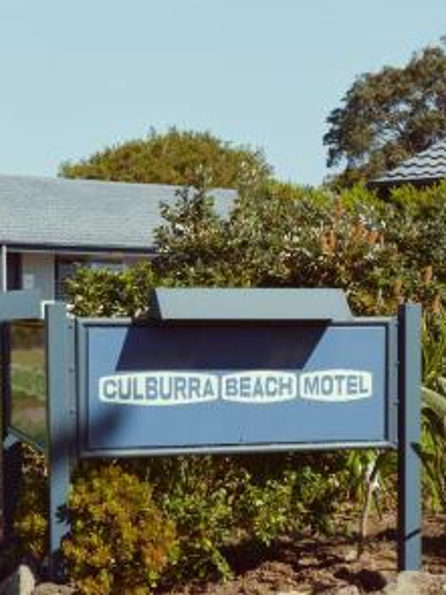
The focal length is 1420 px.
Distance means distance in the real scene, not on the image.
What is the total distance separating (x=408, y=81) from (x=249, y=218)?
48.8 meters

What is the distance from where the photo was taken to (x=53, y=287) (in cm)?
3252

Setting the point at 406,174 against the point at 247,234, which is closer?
the point at 247,234

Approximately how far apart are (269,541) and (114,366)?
4.54 feet

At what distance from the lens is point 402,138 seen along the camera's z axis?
59163mm

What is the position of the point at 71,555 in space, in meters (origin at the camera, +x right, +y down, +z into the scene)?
(-0.72, 1.23, 6.73)

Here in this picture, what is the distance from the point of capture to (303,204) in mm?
12377

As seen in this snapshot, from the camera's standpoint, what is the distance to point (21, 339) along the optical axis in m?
8.00

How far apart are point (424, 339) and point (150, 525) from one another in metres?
3.96

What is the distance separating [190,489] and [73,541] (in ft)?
2.81

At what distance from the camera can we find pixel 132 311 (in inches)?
352

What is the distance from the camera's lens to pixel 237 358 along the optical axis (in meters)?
7.30

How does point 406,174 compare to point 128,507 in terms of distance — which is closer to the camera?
point 128,507

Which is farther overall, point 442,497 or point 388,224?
point 388,224

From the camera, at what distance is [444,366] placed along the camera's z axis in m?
9.63

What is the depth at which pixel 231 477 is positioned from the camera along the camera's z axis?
24.8ft

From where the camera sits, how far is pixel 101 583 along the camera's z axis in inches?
265

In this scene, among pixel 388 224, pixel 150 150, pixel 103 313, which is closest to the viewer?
pixel 103 313

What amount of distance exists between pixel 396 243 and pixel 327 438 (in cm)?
641

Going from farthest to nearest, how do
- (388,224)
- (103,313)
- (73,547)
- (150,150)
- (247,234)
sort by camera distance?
(150,150)
(388,224)
(247,234)
(103,313)
(73,547)

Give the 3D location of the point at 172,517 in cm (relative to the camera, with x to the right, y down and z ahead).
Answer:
(-26, 111, 714)

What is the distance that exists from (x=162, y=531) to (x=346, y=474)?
1.56m

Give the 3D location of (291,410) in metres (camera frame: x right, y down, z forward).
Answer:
(0.36, 0.59, 7.37)
